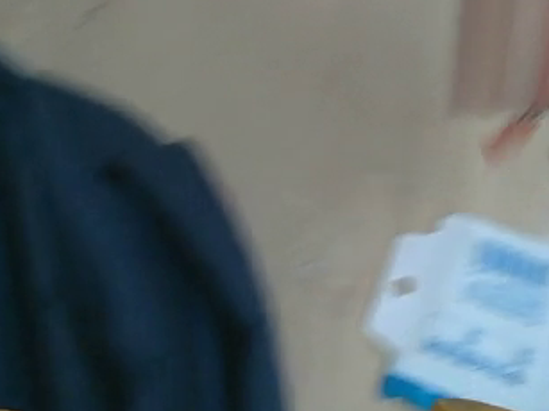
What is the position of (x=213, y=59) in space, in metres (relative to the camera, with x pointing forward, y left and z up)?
(0.354, 0.031, 0.075)

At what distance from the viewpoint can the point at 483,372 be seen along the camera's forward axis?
291 mm

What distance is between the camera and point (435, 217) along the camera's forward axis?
0.320 metres

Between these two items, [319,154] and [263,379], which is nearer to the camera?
[263,379]

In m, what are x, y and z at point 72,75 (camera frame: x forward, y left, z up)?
(0.352, 0.105, 0.067)

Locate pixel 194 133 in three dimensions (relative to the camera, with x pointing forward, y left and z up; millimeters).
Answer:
(338, 40, 35)

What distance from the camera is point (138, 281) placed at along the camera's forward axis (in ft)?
0.746

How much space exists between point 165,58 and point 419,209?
5.81 inches

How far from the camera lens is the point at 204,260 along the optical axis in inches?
9.83

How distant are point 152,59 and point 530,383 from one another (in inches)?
9.03

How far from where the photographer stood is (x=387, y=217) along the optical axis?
0.320 metres

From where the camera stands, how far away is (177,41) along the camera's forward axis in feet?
1.174

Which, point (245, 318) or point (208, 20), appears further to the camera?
point (208, 20)

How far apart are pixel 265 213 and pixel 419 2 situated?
0.461 ft

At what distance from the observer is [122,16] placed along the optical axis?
1.196 ft

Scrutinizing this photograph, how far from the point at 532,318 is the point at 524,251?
0.030m

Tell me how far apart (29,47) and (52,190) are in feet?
0.484

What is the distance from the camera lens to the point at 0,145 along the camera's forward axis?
26.2cm

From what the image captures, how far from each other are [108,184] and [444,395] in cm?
15.8

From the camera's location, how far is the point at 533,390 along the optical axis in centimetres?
28.8

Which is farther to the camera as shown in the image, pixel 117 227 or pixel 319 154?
pixel 319 154
